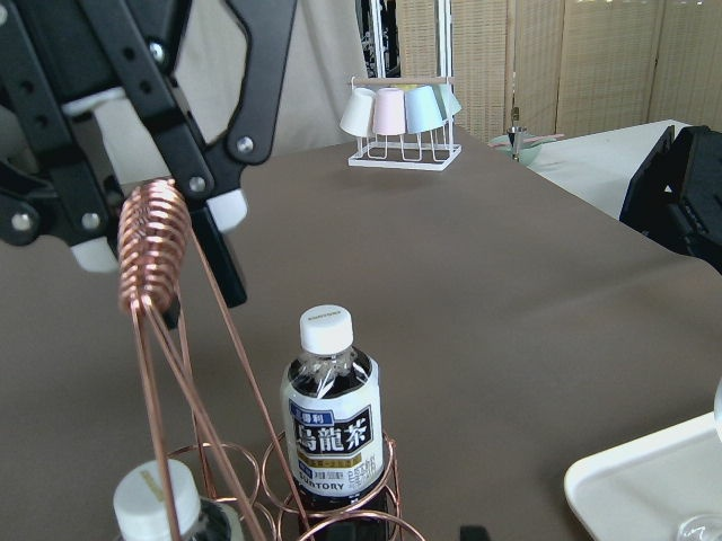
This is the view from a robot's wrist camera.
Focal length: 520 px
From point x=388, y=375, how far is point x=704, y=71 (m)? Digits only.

2.242

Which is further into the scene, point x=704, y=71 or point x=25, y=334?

point x=704, y=71

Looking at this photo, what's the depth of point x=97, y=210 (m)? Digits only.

0.167

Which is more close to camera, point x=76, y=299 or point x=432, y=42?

point x=76, y=299

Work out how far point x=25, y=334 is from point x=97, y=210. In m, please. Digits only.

0.683

